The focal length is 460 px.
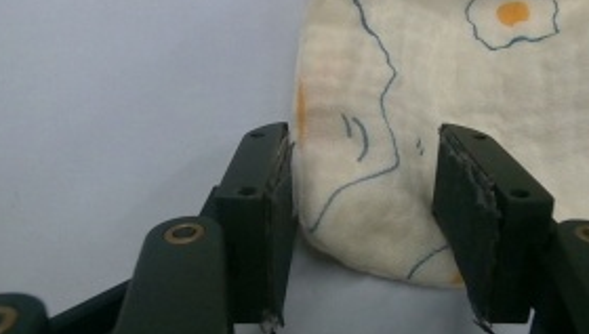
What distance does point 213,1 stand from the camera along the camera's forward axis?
0.152m

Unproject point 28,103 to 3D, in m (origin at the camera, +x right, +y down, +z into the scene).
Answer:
(-0.076, -0.018, 0.138)

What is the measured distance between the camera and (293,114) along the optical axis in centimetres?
13.3

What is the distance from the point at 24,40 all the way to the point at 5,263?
66 millimetres

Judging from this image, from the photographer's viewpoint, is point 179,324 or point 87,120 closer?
point 179,324

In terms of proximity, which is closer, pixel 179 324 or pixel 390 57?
pixel 179 324

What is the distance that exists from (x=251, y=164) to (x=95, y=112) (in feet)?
0.231

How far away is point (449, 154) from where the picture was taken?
3.90 inches

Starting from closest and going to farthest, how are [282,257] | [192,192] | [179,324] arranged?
1. [179,324]
2. [282,257]
3. [192,192]

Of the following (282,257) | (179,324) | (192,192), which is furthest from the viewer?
(192,192)

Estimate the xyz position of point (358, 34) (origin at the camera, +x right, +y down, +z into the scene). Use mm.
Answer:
(20, -41, 141)

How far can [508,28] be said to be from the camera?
151mm

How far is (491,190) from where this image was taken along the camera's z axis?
0.078 meters

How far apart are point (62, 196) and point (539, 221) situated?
120mm

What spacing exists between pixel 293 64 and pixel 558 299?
106 millimetres

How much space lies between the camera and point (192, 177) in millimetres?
134

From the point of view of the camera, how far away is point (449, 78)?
136 millimetres

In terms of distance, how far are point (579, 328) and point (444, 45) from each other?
10.7 cm

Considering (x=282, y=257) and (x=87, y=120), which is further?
(x=87, y=120)

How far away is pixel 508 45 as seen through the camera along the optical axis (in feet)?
0.488

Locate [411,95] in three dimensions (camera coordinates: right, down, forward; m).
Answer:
(0.034, -0.021, 0.129)

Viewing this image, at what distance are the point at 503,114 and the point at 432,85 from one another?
2.4 centimetres

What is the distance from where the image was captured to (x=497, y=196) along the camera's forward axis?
7.6 centimetres
